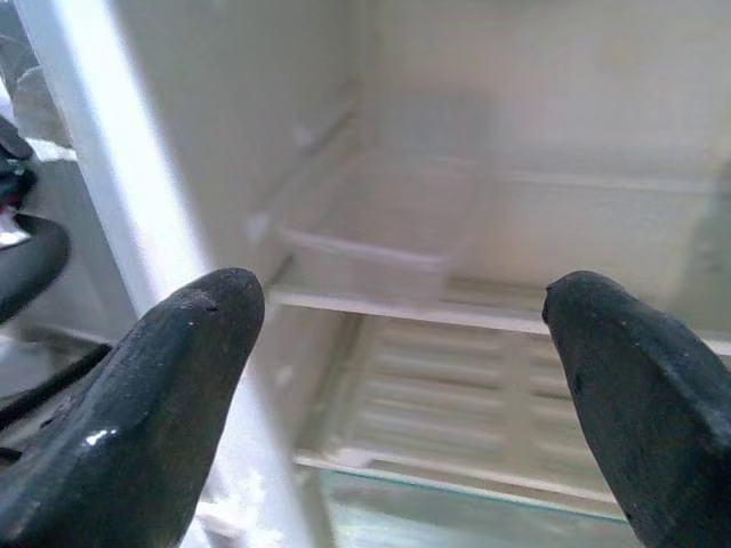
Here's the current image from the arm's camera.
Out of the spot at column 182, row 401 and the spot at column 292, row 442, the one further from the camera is the spot at column 292, row 442.
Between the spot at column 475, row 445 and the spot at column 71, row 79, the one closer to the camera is the spot at column 71, row 79.
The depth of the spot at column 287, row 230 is 0.32m.
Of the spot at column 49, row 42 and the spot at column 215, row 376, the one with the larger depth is the spot at column 49, row 42.
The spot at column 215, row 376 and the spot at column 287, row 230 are 0.25m apart.
